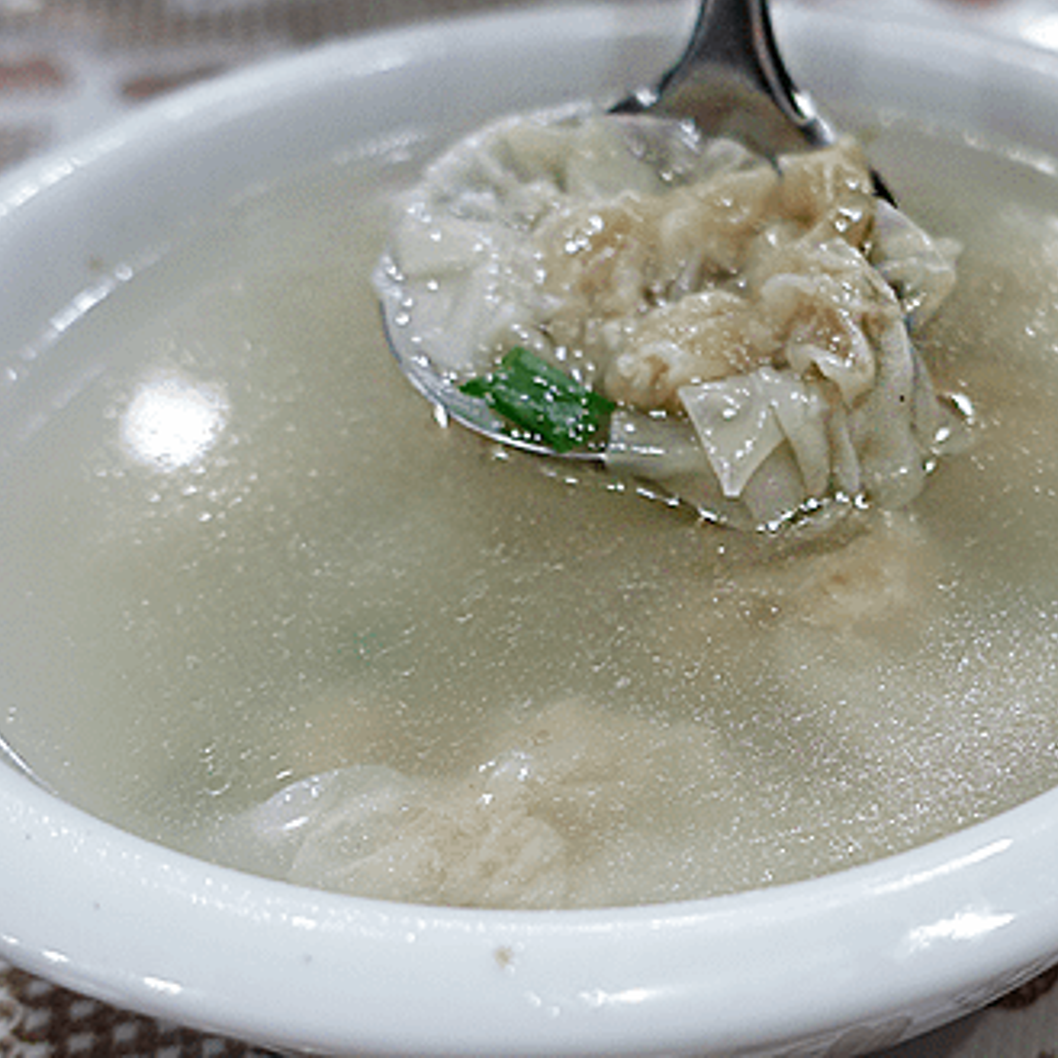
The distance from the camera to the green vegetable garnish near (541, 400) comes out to 25cm.
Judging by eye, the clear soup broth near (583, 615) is 23cm from the camera.
